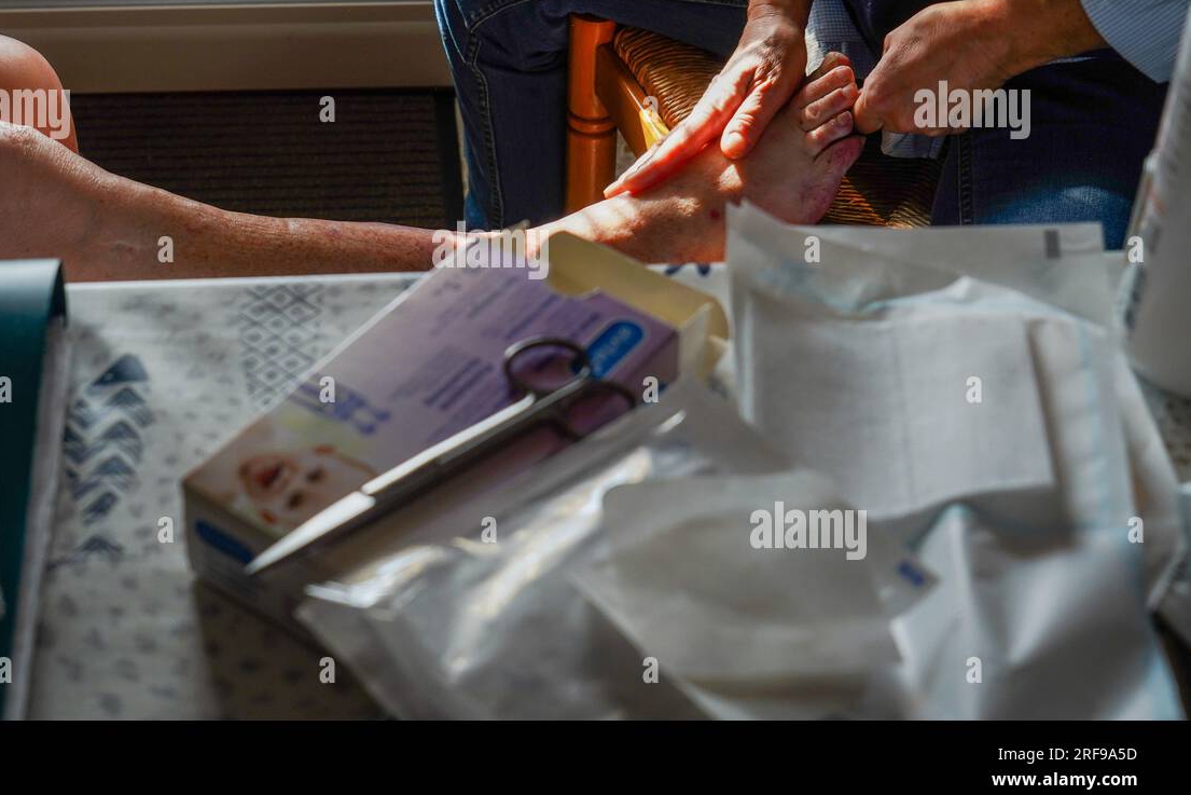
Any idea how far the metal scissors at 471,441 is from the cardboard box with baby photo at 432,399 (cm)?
About 2.3 centimetres.

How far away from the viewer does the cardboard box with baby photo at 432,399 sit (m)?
About 0.562 metres.

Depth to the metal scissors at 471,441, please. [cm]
About 54.6 centimetres.

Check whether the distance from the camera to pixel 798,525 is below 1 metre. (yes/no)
Yes.

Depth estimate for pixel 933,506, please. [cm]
About 54.0 centimetres.

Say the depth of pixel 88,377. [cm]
About 60.7 centimetres.

